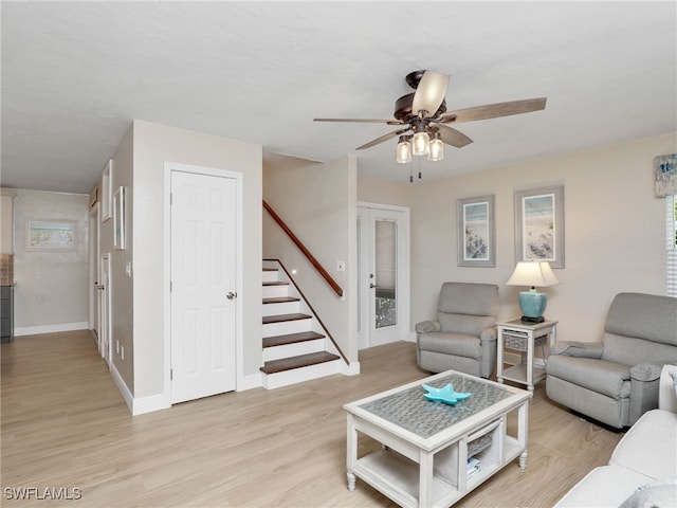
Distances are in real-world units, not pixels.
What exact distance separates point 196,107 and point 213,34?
1.01 metres

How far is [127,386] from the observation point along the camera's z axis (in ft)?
10.8

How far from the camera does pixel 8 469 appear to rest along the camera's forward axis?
2.27 metres

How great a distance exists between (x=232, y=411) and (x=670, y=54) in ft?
12.5

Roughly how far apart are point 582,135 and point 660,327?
1750 millimetres

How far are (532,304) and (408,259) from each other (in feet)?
6.95

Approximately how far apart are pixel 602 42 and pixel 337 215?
2789mm

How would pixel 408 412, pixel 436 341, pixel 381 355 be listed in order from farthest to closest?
1. pixel 381 355
2. pixel 436 341
3. pixel 408 412

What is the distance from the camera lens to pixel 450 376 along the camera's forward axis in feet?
8.64

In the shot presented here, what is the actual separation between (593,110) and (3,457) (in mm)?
4780

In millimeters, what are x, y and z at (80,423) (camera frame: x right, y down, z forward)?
(-2021, 1332, 2881)

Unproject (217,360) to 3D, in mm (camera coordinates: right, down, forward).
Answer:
(-1143, 1003, 3465)

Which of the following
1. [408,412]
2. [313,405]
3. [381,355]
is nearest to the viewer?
[408,412]

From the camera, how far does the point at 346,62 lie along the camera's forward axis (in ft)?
6.81

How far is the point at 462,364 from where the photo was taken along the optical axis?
3.77 metres

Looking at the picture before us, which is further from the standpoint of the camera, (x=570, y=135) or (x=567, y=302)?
(x=567, y=302)

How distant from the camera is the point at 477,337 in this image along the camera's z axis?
13.0 ft

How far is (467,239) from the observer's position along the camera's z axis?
16.1 feet

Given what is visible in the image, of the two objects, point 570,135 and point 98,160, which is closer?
point 570,135

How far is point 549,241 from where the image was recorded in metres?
4.09

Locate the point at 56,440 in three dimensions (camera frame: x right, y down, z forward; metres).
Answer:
(-2.01, 1.33, 2.62)

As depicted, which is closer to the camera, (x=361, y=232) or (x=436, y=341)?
(x=436, y=341)

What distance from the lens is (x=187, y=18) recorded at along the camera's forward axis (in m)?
1.69
